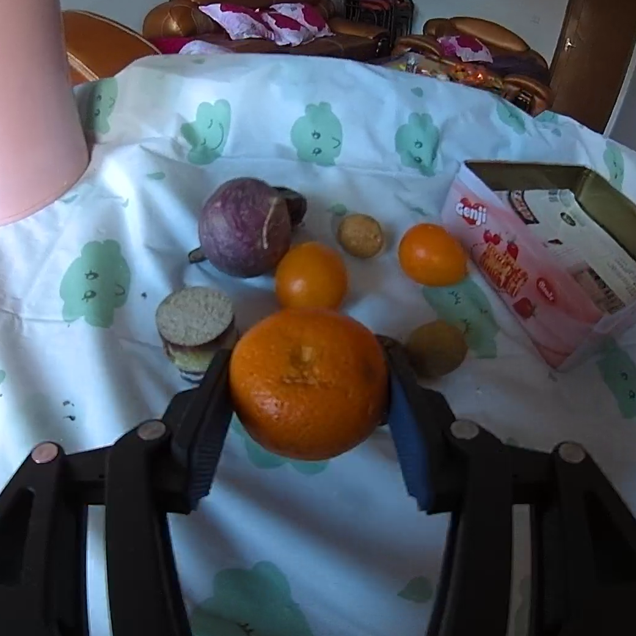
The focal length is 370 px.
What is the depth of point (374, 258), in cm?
22.3
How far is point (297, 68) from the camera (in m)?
0.312
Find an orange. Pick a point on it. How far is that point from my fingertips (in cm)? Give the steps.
Where the fingertips would meet: pixel (307, 362), depth: about 13.1 cm
Orange: pixel (307, 371), depth: about 9.3 cm
Ahead = object depth - fingertip depth = 9.3 - 13.1 = -3.8 cm
Right of the fingertips: about 0.0 cm
Down from the fingertips: about -0.8 cm
Distance = sqrt(ahead^2 + right^2 + down^2) = sqrt((-3.8)^2 + 0.0^2 + (-0.8)^2) = 3.9 cm
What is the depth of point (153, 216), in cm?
21.8
